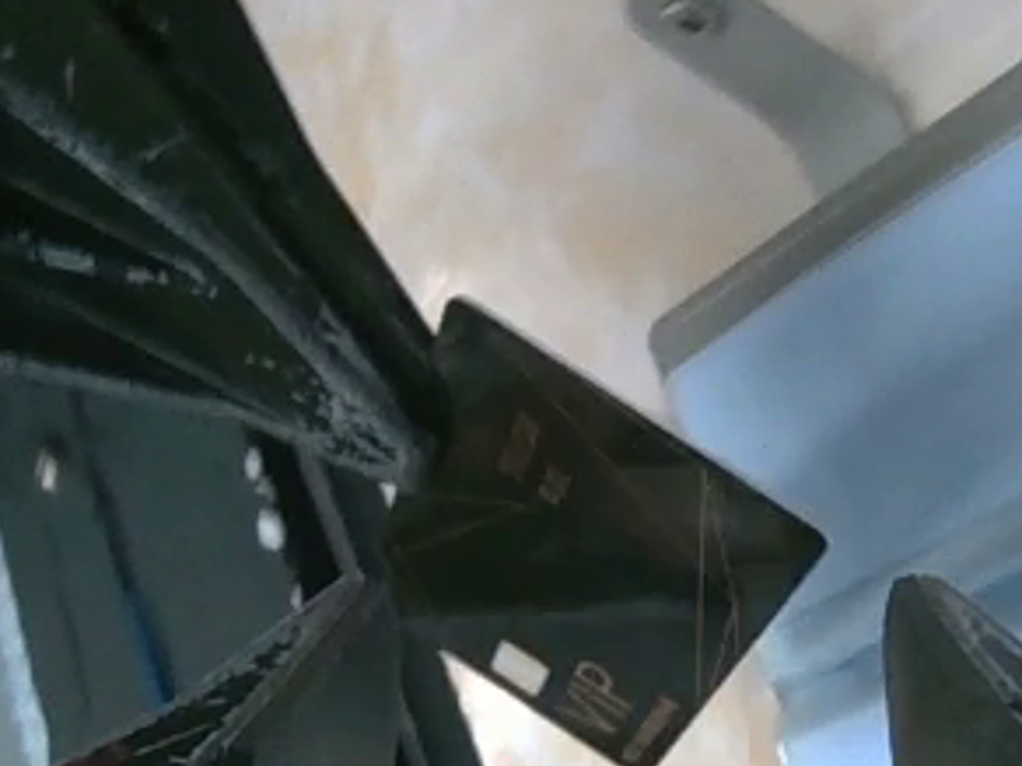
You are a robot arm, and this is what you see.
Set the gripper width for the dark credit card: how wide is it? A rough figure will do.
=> Close to 5 centimetres.
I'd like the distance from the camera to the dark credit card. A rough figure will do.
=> Roughly 19 centimetres from the viewpoint.
